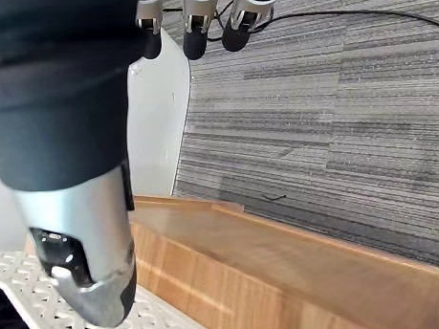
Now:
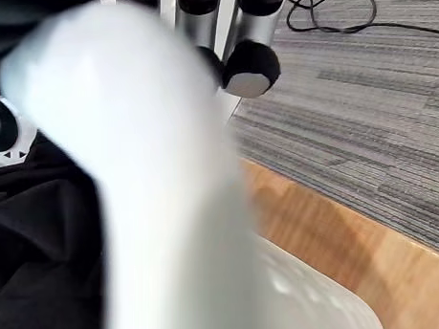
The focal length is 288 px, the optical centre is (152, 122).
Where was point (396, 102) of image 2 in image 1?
[315, 84]
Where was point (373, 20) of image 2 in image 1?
[273, 15]
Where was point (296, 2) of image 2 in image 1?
hidden
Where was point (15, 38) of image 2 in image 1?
on the gripper
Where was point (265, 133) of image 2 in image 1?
[217, 142]
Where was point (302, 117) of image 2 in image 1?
[244, 118]
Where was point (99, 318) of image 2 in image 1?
out of view
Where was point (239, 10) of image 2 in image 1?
on the gripper
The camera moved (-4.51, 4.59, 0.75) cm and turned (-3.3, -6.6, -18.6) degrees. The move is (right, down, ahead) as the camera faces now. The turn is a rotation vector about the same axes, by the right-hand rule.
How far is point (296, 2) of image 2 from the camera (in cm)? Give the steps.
In image 1: hidden, so can't triangulate
Depth ≈ 78.3 cm
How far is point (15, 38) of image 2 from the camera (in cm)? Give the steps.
In image 1: it moves with the camera, so can't triangulate
Depth ≈ 5.9 cm
